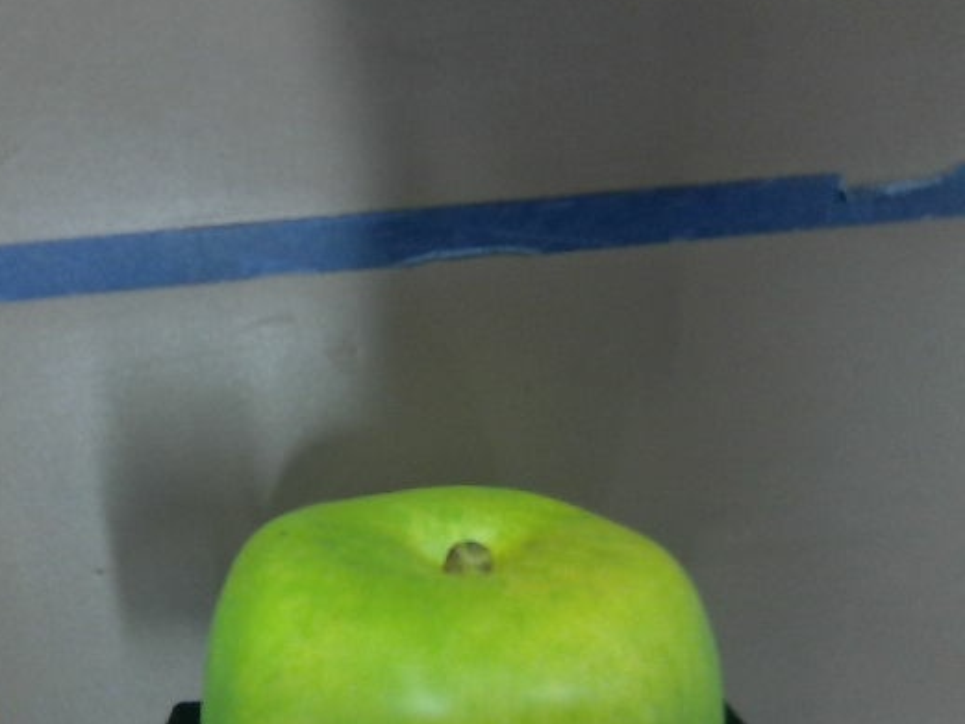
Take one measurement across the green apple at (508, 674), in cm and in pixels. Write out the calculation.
Real size ≈ 7.4 cm
Opposite edges: (206, 674), (719, 674)
Apparent size = 719 − 206 = 513 px
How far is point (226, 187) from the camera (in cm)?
14.9
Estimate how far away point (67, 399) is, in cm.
15.7
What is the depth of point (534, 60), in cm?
14.8
